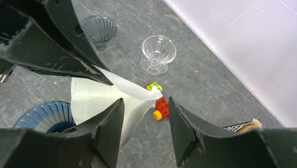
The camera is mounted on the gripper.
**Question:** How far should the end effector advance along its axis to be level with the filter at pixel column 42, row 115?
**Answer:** 23 millimeters

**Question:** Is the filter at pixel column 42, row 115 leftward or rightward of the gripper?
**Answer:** left

